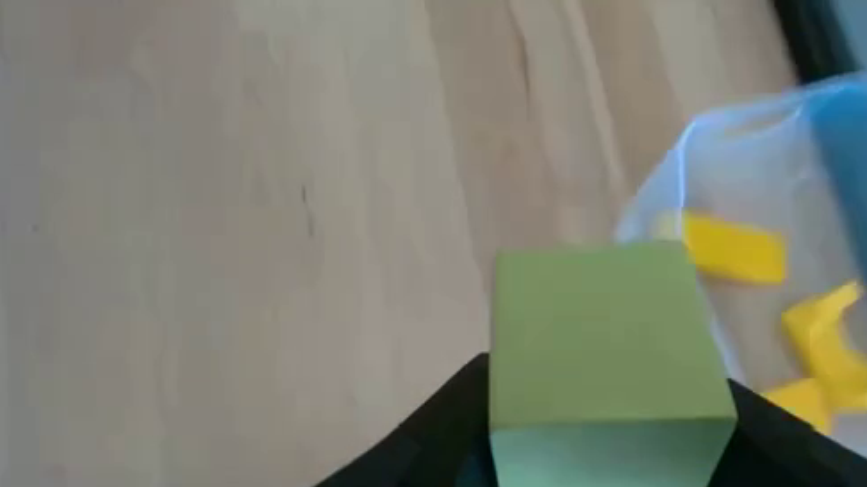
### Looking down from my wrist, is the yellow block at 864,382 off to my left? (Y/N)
N.

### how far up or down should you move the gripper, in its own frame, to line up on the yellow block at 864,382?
0.088 meters down.

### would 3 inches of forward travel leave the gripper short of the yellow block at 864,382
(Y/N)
Y.

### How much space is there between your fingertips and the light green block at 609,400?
Roughly 0.036 meters.

